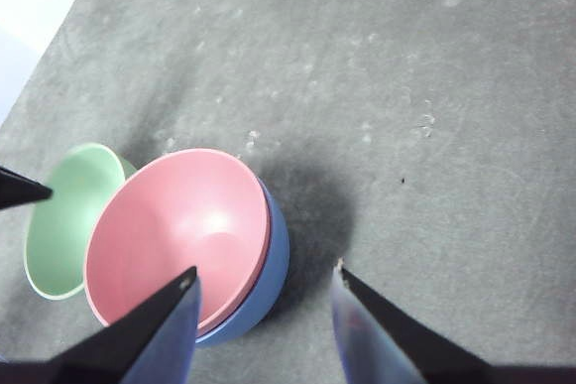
What's the sideways correction so the jaws line up with the green bowl near column 65, row 217?
Laterally, the green bowl near column 65, row 217 lies away from the gripper tips by 8.4 in left.

How far ahead, along the approach direction, is the green bowl near column 65, row 217 from the gripper fingers?
Along the tool axis, the green bowl near column 65, row 217 sits beyond the tool tip by 12.7 in.

Are the gripper and the blue bowl near column 269, row 269 aligned to within 2 in? (Y/N)
N

